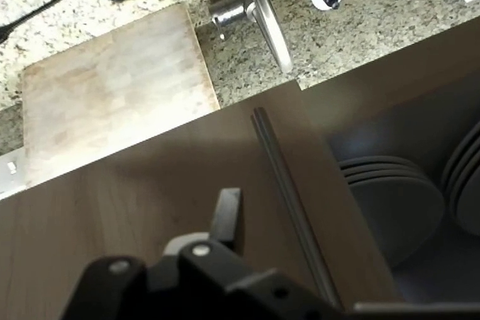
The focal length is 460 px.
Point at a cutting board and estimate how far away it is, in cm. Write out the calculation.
Pixel: (121, 89)
Edge pixels: (23, 128), (201, 54)
Apparent size = sqrt((201 - 23)^2 + (128 - 54)^2) = 193 px
True size: about 37.6 cm
Depth = focal length * true size / apparent size = 460 * 37.6 / 193 = 89.6 cm
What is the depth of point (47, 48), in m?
0.967
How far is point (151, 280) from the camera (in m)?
0.110
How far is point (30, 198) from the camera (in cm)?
44.6
